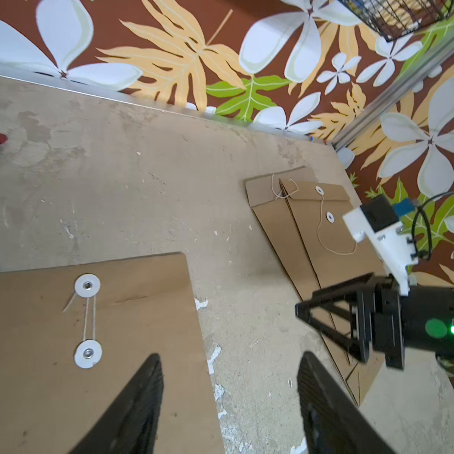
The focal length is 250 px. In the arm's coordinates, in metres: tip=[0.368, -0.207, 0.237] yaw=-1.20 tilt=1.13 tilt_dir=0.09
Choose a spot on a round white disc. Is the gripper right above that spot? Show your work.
Round white disc: pixel (87, 355)
Spot straight below the gripper: (122, 390)
Offset right in the image ≈ -0.040 m
Offset up in the image ≈ 0.027 m
Image right, in the arm's axes = (cos(yaw), sin(yaw)) = (cos(-1.20), sin(-1.20)) = (0.362, -0.932)
Image up, in the arm's axes = (-sin(yaw), cos(yaw)) = (0.932, 0.362)
Move = offset right × image right + offset up × image up = -0.040 × (0.362, -0.932) + 0.027 × (0.932, 0.362) = (0.011, 0.047) m
Target = tip + move = (0.368, -0.207) + (0.011, 0.047) = (0.379, -0.160) m
Distance to move = √(0.011² + 0.047²) = 0.048 m
Lined up (within 0.02 m)? 0.048 ≥ 0.02, so no
